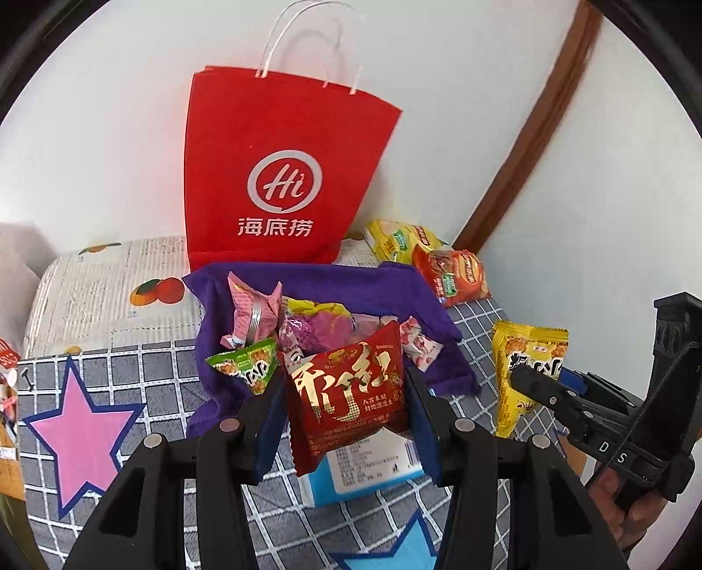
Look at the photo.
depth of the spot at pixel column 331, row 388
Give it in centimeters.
Somewhere near 9.8 cm.
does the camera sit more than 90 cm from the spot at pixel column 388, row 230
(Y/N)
N
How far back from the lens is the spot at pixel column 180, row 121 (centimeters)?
24.5 cm from the camera.
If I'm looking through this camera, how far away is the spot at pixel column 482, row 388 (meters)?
0.377 m or so.
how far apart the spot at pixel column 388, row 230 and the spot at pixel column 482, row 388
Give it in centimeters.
Approximately 32.4 cm.
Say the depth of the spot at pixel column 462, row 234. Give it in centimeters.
I'd say 71.9 cm.
